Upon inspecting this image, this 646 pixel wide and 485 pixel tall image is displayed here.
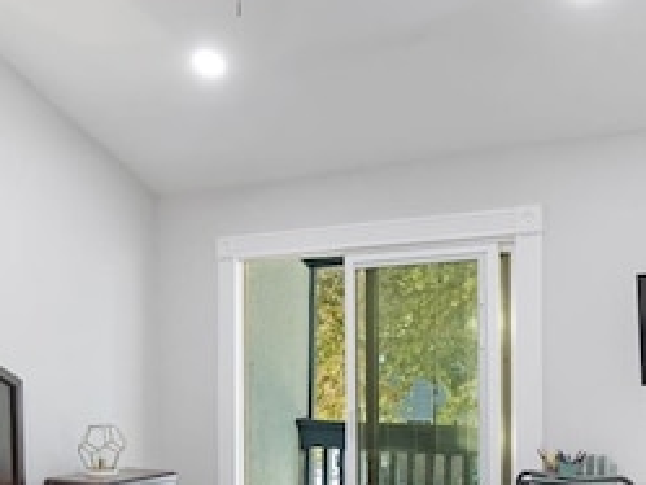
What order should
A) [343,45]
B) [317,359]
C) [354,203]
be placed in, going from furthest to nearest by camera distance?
[317,359] > [354,203] > [343,45]

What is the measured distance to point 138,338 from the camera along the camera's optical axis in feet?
18.7

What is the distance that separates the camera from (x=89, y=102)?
17.0 feet

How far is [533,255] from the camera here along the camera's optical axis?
4749 mm

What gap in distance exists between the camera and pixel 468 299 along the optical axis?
4968 millimetres

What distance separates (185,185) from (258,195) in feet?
1.58

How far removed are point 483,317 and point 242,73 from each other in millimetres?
1717

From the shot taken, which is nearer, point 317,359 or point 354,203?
point 354,203

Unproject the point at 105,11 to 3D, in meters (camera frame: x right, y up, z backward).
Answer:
(-1.01, 1.05, -4.47)

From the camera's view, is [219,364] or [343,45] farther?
[219,364]

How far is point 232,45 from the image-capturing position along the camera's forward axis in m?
4.55

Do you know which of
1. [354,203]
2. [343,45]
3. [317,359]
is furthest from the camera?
[317,359]

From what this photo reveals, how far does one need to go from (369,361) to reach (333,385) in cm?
113

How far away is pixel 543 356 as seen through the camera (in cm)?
466

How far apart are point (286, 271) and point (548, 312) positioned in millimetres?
2049

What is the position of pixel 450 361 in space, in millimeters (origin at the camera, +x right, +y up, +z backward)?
(669, -637, -5002)

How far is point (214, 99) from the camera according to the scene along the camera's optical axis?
4.97 metres

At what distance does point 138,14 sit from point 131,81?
1.84 feet

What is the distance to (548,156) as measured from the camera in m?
4.79

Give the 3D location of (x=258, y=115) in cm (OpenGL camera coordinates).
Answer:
(-34, 65, -504)

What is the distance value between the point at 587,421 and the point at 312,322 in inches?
94.9

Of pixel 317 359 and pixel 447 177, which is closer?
pixel 447 177

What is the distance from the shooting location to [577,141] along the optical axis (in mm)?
4722
